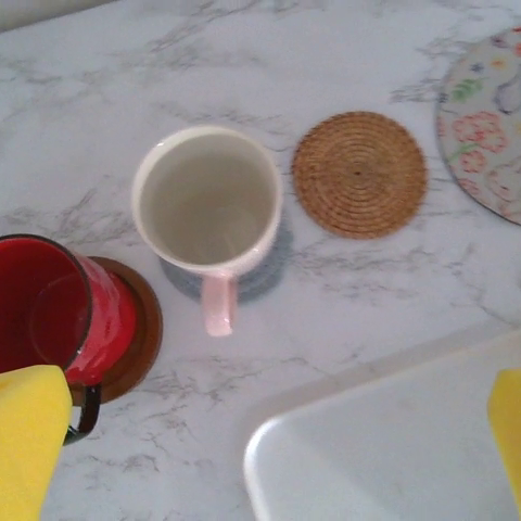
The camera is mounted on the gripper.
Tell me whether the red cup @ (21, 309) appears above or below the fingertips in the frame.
The red cup @ (21, 309) appears above the fingertips in the frame.
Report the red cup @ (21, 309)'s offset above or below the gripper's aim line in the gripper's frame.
Shift 10.1 cm down.
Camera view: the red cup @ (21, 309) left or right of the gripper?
That's left.
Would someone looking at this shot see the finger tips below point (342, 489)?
No.
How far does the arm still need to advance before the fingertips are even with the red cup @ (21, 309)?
16.3 cm.
